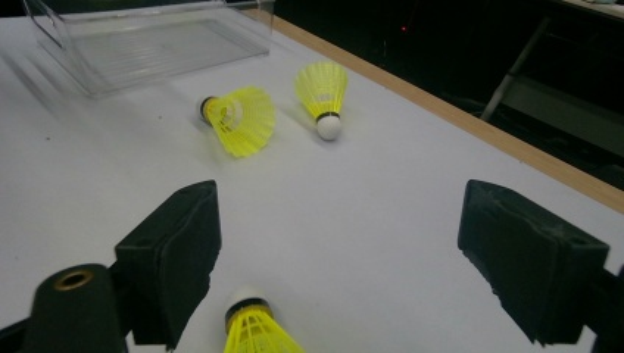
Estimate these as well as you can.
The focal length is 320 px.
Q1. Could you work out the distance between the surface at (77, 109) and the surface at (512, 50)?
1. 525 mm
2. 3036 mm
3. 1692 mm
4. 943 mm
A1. 3

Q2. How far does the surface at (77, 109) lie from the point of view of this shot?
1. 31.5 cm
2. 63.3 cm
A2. 1

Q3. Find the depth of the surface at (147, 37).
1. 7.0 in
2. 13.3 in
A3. 2

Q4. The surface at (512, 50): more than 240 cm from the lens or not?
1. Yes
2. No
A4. 2

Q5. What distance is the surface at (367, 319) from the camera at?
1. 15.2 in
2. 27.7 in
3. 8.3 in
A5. 3

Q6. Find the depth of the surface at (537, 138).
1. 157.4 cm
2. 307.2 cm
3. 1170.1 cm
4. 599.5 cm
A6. 1

